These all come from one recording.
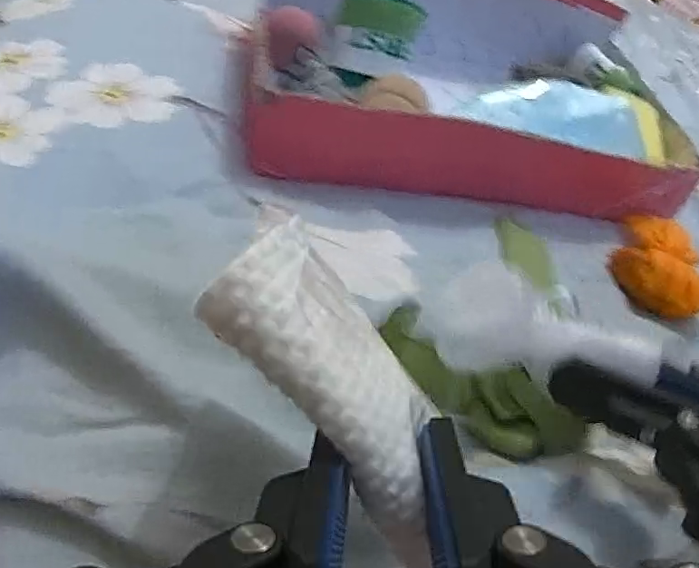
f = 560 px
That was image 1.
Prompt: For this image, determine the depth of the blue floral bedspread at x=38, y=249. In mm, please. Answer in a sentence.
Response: From where the picture was taken, the blue floral bedspread at x=38, y=249 is about 181 millimetres away.

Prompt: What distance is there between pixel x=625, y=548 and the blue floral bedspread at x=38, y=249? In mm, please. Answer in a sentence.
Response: Pixel x=625, y=548 and the blue floral bedspread at x=38, y=249 are 231 millimetres apart.

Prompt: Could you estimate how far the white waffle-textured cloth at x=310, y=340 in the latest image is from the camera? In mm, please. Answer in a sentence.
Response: The camera depth at the white waffle-textured cloth at x=310, y=340 in the latest image is 100 millimetres.

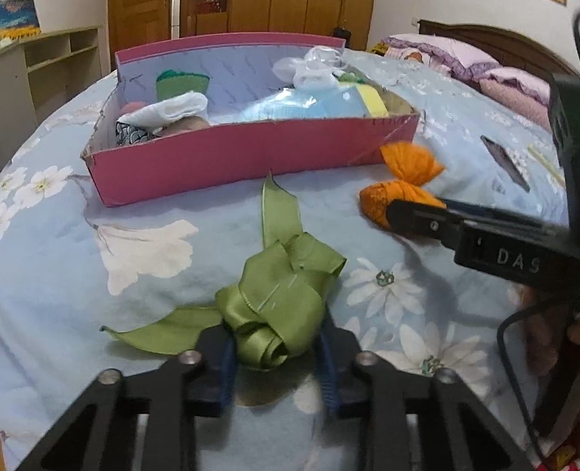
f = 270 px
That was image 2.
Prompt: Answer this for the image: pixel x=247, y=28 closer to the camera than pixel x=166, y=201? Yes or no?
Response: no

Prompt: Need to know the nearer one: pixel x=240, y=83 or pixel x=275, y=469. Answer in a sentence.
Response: Pixel x=240, y=83 and pixel x=275, y=469 differ in depth, and the closer of them is pixel x=275, y=469.

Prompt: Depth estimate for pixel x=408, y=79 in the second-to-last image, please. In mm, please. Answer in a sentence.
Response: The camera depth at pixel x=408, y=79 in the second-to-last image is 275 millimetres.

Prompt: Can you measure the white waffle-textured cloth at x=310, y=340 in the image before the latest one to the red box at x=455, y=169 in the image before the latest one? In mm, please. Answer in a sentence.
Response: The estimated distance from the red box at x=455, y=169 in the image before the latest one to the white waffle-textured cloth at x=310, y=340 in the image before the latest one is 189 millimetres.

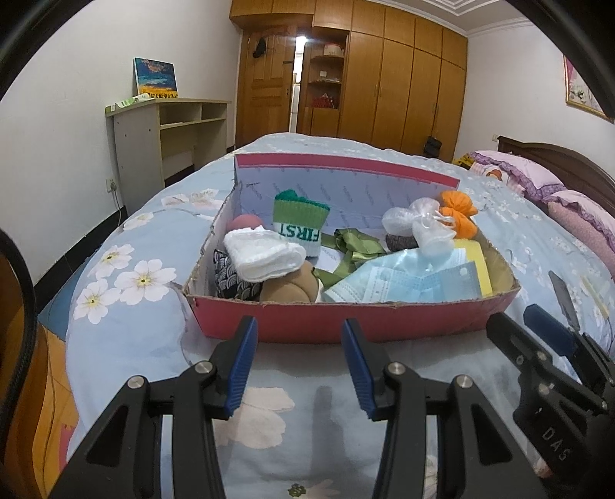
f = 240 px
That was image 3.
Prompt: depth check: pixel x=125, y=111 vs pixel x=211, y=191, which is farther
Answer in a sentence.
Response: Given pixel x=125, y=111 and pixel x=211, y=191, the farther one from the lens is pixel x=125, y=111.

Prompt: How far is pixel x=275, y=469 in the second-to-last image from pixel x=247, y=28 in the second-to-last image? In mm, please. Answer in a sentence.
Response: The straight-line distance between pixel x=275, y=469 in the second-to-last image and pixel x=247, y=28 in the second-to-last image is 3139 millimetres.

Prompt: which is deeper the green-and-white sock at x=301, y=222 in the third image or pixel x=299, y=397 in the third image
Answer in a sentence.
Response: Comparing pixel x=299, y=397 in the third image and the green-and-white sock at x=301, y=222 in the third image, the more distant object is the green-and-white sock at x=301, y=222 in the third image.

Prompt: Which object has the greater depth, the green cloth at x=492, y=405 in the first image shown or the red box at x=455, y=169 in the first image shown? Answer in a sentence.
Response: Depth comparison of the green cloth at x=492, y=405 in the first image shown and the red box at x=455, y=169 in the first image shown: the farther is the red box.

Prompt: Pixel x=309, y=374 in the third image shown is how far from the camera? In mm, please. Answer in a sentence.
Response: The camera's distance to pixel x=309, y=374 in the third image shown comes out to 140 millimetres.

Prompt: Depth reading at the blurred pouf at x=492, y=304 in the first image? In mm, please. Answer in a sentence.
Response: The distance between the lens and the blurred pouf at x=492, y=304 in the first image is 167 millimetres.

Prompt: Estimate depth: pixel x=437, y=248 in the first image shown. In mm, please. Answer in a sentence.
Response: The camera depth at pixel x=437, y=248 in the first image shown is 248 millimetres.

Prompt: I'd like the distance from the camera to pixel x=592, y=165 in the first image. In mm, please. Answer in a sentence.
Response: Pixel x=592, y=165 in the first image has a depth from the camera of 274 millimetres.

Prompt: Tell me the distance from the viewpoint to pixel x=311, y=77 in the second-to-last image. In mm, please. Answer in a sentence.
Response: Measured from the camera, pixel x=311, y=77 in the second-to-last image is 202 millimetres away.

